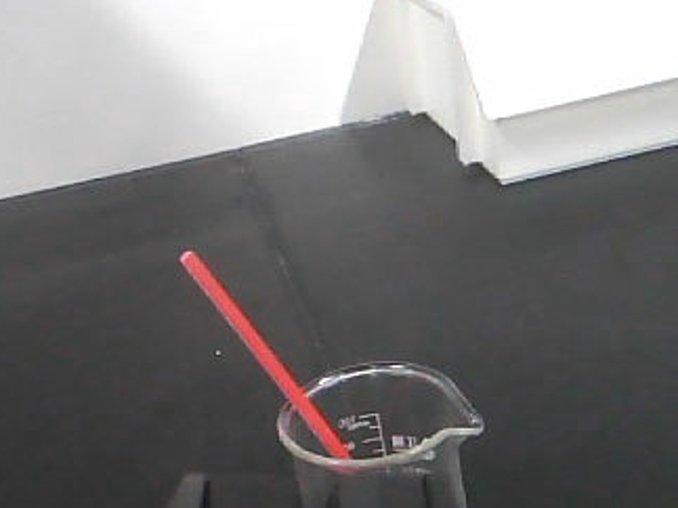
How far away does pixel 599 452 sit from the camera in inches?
15.90

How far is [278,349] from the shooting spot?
52.1 cm

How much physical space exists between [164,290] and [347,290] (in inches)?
4.43

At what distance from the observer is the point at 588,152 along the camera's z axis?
2.207 ft

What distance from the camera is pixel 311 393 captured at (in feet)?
1.124

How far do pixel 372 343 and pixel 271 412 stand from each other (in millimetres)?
70

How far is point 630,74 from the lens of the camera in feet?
2.107

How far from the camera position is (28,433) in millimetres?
481

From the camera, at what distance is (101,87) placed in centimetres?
79.9

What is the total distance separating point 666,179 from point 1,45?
48.2 cm

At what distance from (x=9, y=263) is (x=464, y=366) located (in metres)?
0.346

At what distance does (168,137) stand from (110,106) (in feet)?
0.169

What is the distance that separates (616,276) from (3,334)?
337mm

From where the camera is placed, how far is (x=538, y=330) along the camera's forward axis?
497 mm

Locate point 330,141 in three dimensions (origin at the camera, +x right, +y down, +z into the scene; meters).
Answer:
(-0.006, -0.087, 0.808)

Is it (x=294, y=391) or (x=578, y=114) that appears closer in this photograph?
(x=294, y=391)

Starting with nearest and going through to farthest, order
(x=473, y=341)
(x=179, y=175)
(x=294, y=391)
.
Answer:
(x=294, y=391)
(x=473, y=341)
(x=179, y=175)

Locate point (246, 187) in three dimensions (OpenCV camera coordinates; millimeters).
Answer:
(-66, -47, 741)

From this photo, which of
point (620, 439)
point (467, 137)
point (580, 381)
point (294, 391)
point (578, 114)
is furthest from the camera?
point (467, 137)

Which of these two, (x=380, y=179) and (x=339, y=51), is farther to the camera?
(x=339, y=51)

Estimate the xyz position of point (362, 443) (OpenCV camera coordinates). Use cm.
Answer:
(0.8, 6.2, 33.9)

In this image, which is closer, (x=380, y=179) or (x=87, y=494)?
(x=87, y=494)

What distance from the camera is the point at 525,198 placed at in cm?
64.6
